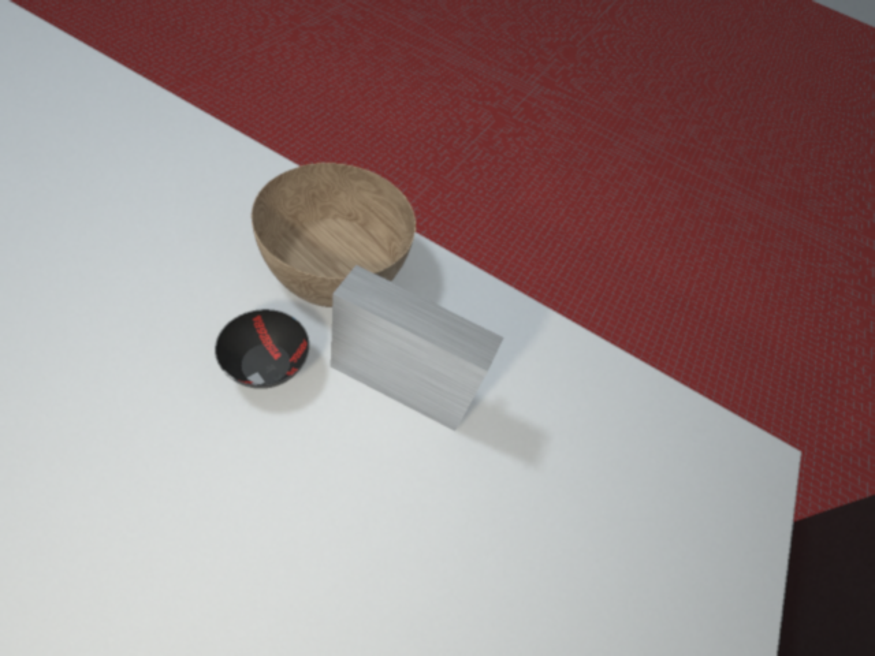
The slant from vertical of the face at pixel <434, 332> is 90 degrees.
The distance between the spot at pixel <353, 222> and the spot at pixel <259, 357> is 21 cm.
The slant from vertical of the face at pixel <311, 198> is 17 degrees.
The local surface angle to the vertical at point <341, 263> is 90 degrees.
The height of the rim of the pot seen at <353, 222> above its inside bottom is 7 cm.
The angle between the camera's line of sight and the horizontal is 54 degrees.
